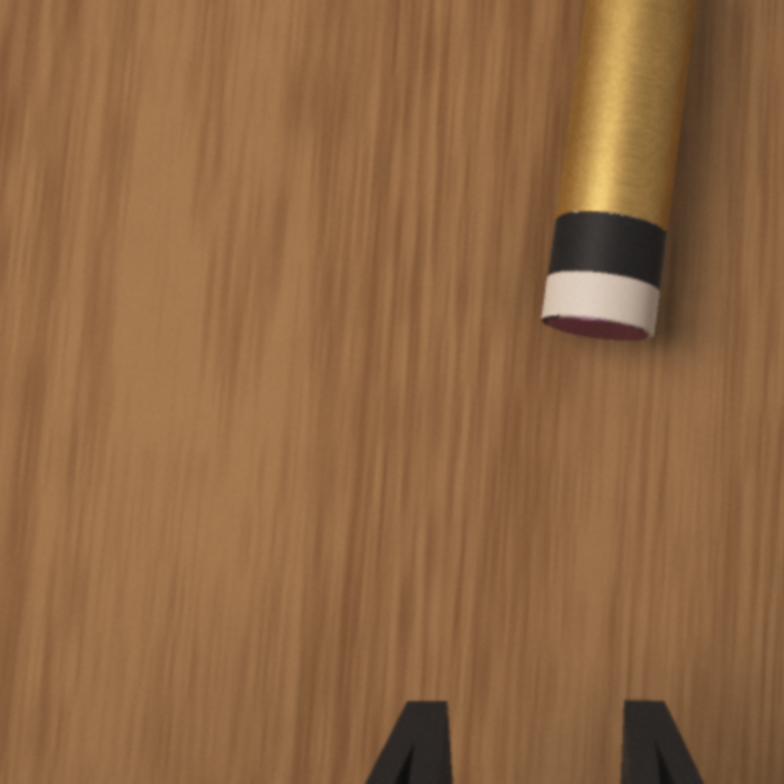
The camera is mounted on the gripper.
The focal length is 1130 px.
> what correction lines the end effector up with the battery located at <619, 169>? horizontal and vertical
Use a full sentence.
Along its own axes, the gripper should go toward the battery located at <619, 169> by 0.013 m to the right and 0.049 m up.
> what correction lines the end effector up with point <748, 288>? horizontal and vertical
Use a full sentence.
Along its own axes, the gripper should go toward point <748, 288> by 0.036 m to the right and 0.024 m up.
> Left or right: where is point <85, 616> relative to the jaws? Use a full sentence.
The lateral correction needed for point <85, 616> is to the left.
> how far is the battery located at <619, 169> in front of gripper along the direction its pointing
Use a full sentence.
The forward offset of the battery located at <619, 169> from the gripper's fingertips along the approach axis is 0.070 m.
